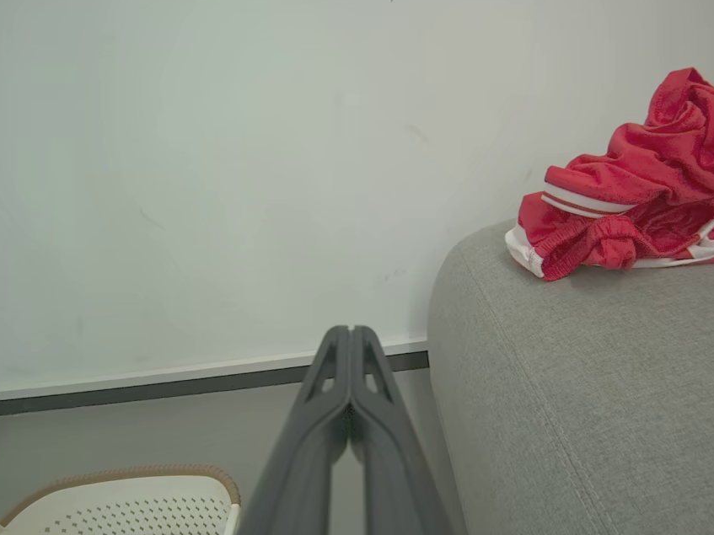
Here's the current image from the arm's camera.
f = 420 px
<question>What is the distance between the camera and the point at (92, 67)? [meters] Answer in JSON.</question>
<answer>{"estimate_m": 0.562}</answer>
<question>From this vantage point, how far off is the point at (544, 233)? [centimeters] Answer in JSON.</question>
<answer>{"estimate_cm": 37.2}</answer>
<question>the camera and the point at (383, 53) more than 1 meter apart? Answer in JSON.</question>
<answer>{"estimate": false}</answer>
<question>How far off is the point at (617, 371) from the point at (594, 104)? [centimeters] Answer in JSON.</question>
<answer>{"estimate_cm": 46.6}</answer>
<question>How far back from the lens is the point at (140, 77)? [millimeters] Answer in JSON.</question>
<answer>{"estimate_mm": 570}</answer>
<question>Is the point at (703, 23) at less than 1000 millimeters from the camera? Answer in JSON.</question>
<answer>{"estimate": true}</answer>
